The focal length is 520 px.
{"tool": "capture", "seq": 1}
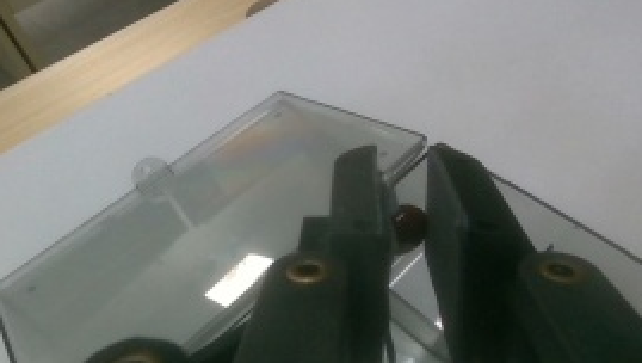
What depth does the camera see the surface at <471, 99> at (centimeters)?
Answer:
The depth is 30.5 centimeters.
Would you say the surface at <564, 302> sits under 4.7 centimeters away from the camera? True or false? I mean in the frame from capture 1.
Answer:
false
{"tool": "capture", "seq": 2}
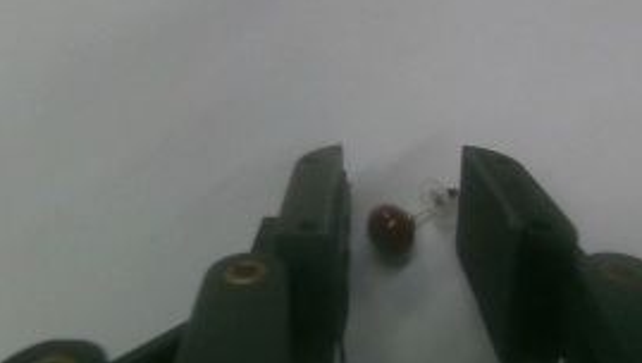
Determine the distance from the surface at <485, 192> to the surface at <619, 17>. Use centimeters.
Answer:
Just about 7.7 centimeters.
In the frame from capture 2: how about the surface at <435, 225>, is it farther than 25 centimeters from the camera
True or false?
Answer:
false
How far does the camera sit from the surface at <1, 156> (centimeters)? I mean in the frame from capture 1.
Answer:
Maybe 31.9 centimeters.
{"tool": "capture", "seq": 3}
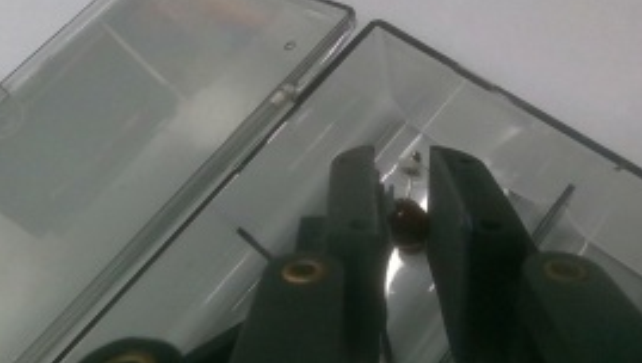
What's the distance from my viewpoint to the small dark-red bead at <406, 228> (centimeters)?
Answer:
10.9 centimeters or so.
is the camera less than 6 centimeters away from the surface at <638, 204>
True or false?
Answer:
false
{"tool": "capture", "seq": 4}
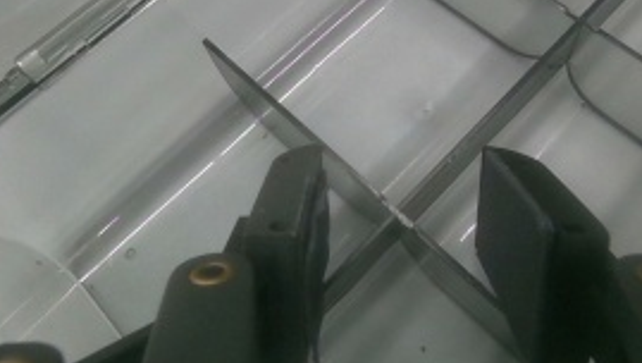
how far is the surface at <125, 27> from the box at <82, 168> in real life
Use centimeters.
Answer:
5.1 centimeters
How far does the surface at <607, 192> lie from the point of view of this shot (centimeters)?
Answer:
Roughly 11.8 centimeters.
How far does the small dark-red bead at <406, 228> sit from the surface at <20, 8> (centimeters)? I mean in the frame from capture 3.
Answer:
I'd say 20.1 centimeters.
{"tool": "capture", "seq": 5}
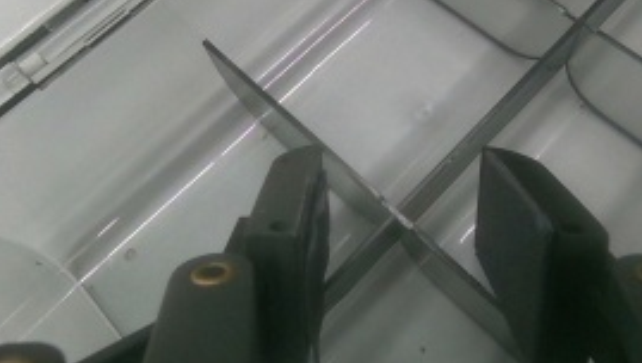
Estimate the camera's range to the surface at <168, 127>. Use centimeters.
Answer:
It's 14.0 centimeters away.
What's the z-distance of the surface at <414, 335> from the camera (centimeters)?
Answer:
Close to 11.3 centimeters.
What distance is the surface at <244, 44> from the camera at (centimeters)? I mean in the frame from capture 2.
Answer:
It's about 13.2 centimeters away.
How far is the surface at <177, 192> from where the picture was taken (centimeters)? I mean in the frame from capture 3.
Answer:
17.0 centimeters, roughly.
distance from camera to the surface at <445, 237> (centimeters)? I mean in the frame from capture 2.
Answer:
The surface at <445, 237> sits about 11.3 centimeters away.
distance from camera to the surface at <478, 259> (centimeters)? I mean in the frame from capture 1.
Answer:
That's 7.7 centimeters.
